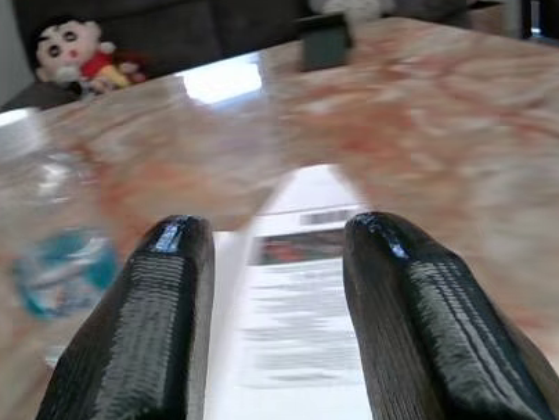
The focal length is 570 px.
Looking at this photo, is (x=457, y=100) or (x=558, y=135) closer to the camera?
(x=558, y=135)

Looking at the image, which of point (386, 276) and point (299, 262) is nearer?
point (386, 276)

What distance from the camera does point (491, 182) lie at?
1.260ft

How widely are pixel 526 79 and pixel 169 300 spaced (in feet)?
1.82

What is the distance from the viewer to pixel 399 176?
419 millimetres

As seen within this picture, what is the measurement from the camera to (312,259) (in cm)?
27.7

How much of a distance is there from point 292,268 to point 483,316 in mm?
210

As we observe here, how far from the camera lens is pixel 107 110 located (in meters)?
0.81

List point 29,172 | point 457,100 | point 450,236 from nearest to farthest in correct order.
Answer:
point 29,172, point 450,236, point 457,100

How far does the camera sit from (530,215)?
1.114 feet

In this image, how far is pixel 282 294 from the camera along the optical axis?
0.843 feet

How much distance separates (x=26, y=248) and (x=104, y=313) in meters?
0.21

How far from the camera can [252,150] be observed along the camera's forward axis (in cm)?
52.8

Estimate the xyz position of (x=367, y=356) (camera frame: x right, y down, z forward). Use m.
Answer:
(0.014, 0.023, 0.092)

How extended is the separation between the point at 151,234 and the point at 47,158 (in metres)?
0.20

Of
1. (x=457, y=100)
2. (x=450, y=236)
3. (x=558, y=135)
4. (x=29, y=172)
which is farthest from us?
(x=457, y=100)

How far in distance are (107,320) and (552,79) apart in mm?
556

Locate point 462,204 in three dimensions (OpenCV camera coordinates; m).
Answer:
(0.116, -0.004, 0.366)

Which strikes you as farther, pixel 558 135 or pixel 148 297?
pixel 558 135

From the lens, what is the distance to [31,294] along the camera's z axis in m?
0.26

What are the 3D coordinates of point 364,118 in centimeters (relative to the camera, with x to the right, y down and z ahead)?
(8.1, -8.8, 54.1)

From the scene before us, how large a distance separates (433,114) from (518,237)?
21.9cm

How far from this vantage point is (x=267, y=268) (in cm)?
27.9
